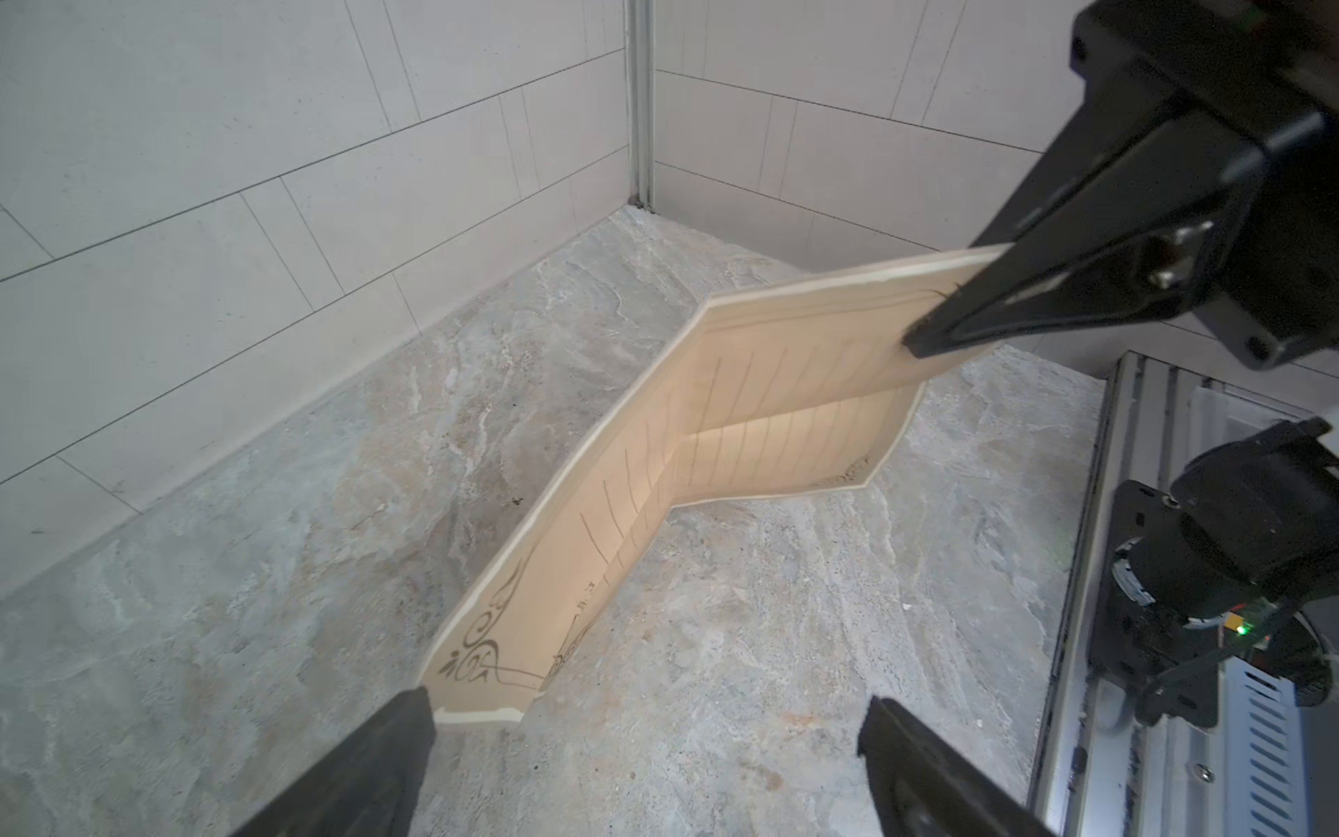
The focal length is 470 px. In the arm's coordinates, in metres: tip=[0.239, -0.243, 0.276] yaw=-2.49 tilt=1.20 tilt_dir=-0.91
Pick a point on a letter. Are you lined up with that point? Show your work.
Letter: pixel (724, 434)
Going straight down, the gripper lands: below the image
Offset right in the image ≈ 0.036 m
Offset up in the image ≈ 0.115 m
Image right, in the arm's axes = (cos(yaw), sin(yaw)) = (cos(-2.49), sin(-2.49)) = (-0.795, -0.606)
Image up, in the arm's axes = (-sin(yaw), cos(yaw)) = (0.606, -0.795)
Move = offset right × image right + offset up × image up = 0.036 × (-0.795, -0.606) + 0.115 × (0.606, -0.795) = (0.041, -0.113) m
Goal = tip + move = (0.239, -0.243) + (0.041, -0.113) = (0.280, -0.356) m
Length of the move = √(0.041² + (-0.113)²) = 0.120 m
Lined up (within 0.02 m)? 0.120 ≥ 0.02, so no
